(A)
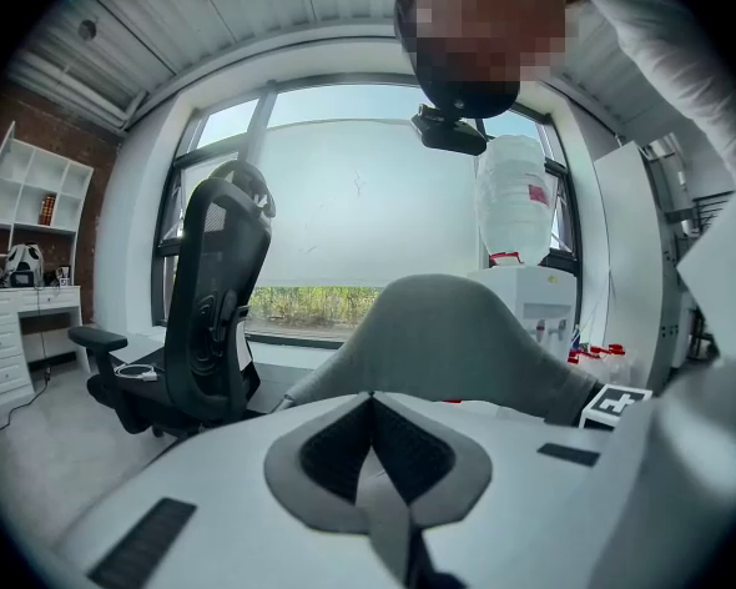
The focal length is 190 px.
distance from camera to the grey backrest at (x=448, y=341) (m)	0.353
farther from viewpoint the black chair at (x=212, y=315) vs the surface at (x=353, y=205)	surface at (x=353, y=205)
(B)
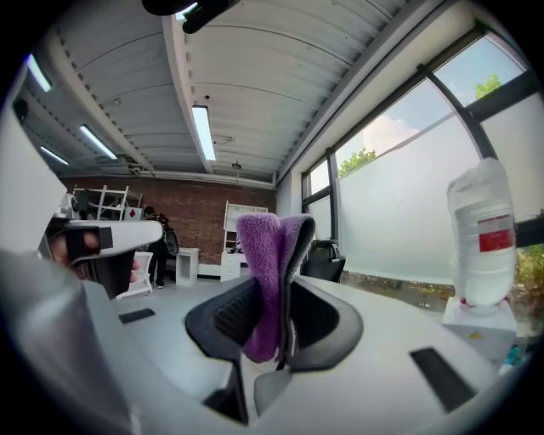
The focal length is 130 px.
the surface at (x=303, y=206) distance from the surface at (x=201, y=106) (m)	2.347
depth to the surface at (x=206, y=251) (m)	2.808
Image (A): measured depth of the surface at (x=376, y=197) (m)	1.105
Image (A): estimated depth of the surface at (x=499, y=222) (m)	0.526
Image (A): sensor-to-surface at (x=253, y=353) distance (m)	0.919
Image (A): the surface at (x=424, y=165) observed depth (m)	1.083
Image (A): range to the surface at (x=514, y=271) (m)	0.428
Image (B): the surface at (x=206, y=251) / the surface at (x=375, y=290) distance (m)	3.260
